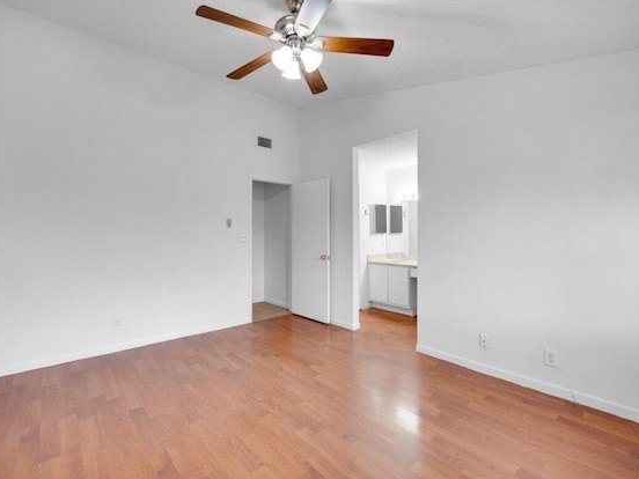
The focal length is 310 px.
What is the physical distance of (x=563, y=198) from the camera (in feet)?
8.54

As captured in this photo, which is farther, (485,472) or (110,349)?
(110,349)

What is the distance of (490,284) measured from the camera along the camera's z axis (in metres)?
2.99

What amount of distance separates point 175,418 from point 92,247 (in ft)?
6.30

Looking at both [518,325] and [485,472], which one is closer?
[485,472]

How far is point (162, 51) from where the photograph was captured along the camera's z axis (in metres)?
3.17

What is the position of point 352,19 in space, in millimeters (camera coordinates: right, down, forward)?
(244, -1704, 2420)

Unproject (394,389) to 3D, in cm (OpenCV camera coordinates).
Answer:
(61, 124, 265)

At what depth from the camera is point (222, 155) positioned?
13.0 feet

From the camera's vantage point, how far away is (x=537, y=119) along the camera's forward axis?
270cm

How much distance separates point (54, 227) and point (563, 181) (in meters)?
4.42

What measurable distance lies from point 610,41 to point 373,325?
357cm

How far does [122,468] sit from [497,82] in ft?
13.0

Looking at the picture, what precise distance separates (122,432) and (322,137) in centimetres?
393

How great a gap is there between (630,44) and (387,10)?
5.52 feet

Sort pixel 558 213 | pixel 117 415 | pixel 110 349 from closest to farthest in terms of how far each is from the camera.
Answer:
pixel 117 415, pixel 558 213, pixel 110 349

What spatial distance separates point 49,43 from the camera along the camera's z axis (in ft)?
8.96

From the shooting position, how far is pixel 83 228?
2.94 metres

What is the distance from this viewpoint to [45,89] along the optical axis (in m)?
2.72

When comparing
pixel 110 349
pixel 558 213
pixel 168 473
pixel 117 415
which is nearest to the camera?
pixel 168 473

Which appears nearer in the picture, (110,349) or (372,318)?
(110,349)

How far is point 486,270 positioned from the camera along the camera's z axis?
300 cm

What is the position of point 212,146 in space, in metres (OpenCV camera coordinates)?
(-1.37, -1.18, 3.87)
